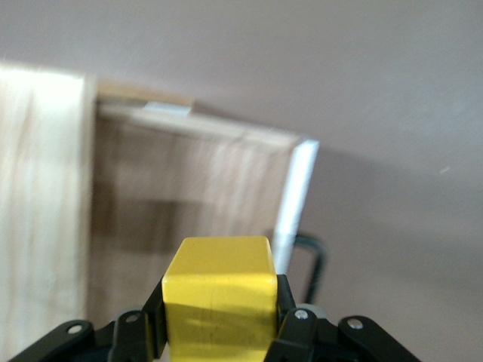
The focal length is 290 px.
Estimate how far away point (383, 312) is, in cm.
38.3
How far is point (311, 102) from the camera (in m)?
0.354
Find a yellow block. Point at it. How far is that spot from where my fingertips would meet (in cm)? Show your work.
Where the fingertips would meet: pixel (224, 288), depth ≈ 16.4 cm
Yellow block: pixel (220, 279), depth ≈ 12.8 cm
Forward = object depth - fingertip depth = 12.8 - 16.4 = -3.6 cm
Right of the fingertips ≈ 0.1 cm
Down from the fingertips ≈ -1.7 cm
Straight-line distance = sqrt(forward^2 + right^2 + down^2) = sqrt((-3.6)^2 + 0.1^2 + (-1.7)^2) = 4.0 cm
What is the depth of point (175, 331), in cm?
13.0
